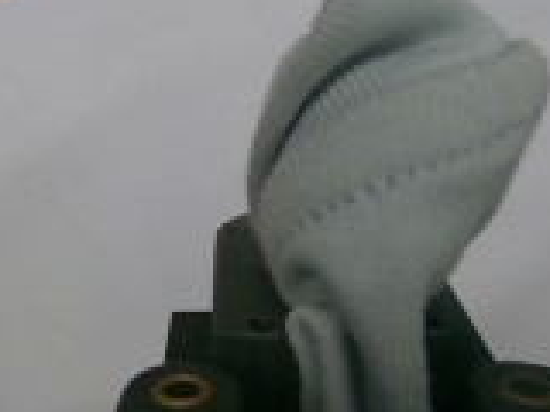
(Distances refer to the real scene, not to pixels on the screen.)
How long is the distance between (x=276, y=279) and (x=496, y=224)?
27.3cm

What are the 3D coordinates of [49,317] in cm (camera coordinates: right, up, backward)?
(-10.3, -5.1, -33.4)

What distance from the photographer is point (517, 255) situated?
0.343m

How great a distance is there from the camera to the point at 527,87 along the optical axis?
87mm

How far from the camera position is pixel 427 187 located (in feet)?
0.276

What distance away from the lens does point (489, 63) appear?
8.7 centimetres

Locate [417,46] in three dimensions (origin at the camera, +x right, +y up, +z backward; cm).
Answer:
(1.7, 1.9, -9.0)

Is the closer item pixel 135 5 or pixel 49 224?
pixel 49 224

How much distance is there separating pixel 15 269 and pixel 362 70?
0.937 feet

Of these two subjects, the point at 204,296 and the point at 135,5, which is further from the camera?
the point at 135,5

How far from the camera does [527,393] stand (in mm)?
76

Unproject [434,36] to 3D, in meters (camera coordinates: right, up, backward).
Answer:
(0.019, 0.020, -0.090)

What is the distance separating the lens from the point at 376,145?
3.37 inches

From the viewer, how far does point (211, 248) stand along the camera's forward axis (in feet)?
1.124

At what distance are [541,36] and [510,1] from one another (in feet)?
0.075

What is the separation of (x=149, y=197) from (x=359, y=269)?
274mm

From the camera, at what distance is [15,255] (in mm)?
341

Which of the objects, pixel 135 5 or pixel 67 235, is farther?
pixel 135 5

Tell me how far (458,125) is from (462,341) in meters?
0.024

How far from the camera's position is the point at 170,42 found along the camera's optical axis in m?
0.369
